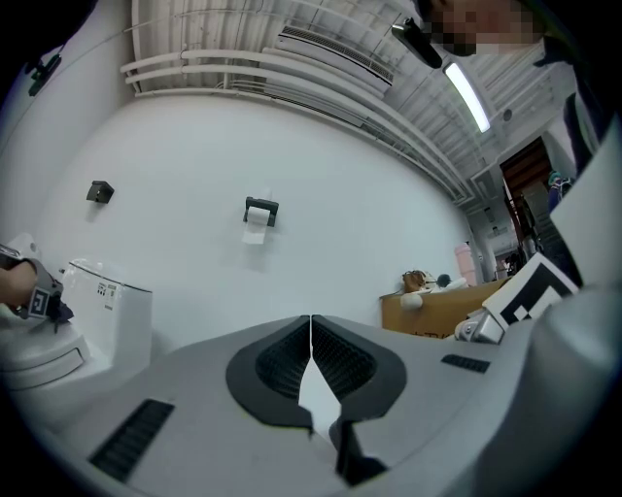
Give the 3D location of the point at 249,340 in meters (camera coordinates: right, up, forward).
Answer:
(-0.034, -0.052, 0.070)

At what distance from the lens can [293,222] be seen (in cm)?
82.9

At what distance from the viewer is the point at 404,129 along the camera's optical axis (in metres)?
1.495

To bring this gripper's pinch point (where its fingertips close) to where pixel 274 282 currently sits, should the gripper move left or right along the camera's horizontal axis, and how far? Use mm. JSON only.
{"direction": "left", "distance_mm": 180}

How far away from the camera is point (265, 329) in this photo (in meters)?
0.084

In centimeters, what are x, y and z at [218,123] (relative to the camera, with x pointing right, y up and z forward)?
(-76.3, 102.4, 87.7)

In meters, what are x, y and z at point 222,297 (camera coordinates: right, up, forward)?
(-0.392, -0.226, 0.576)

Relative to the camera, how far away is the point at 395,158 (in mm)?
1789

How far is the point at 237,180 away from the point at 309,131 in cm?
97.3

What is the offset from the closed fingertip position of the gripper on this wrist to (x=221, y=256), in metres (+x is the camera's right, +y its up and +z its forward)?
(-0.429, 0.007, 0.520)

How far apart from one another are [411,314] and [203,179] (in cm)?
138.4

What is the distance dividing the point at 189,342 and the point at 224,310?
0.225 meters

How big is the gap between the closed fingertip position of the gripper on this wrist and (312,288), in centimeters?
65.1

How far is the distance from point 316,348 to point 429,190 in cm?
285.0

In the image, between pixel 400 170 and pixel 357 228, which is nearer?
pixel 357 228

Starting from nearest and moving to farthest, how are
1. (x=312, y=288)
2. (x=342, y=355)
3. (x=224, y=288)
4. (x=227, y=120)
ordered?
(x=342, y=355)
(x=224, y=288)
(x=312, y=288)
(x=227, y=120)

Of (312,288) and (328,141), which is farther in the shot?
(328,141)

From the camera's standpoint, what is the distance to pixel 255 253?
69.6cm

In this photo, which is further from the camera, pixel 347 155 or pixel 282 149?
pixel 347 155

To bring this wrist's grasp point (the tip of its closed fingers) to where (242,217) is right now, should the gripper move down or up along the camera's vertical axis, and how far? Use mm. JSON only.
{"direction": "up", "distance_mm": 208}

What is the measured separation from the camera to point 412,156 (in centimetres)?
188.3

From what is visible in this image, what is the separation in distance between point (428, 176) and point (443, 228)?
118.1 centimetres

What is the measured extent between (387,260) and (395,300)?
33.7cm

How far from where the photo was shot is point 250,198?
0.677 meters

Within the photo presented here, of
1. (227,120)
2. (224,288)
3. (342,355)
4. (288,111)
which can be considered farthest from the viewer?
(288,111)

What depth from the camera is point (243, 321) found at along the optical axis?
574 mm

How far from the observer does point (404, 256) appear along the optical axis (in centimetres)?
110.8
